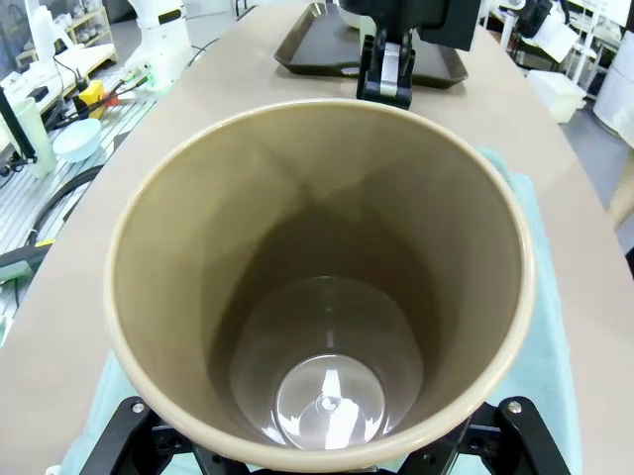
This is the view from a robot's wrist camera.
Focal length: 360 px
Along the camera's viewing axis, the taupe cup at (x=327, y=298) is 16.5 cm out.
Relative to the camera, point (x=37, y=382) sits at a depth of 20.6 cm.
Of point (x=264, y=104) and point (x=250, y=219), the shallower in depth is point (x=250, y=219).
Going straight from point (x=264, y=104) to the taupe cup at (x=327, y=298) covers 34.0 cm.
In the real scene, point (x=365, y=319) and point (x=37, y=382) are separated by 26.1 cm, point to point.
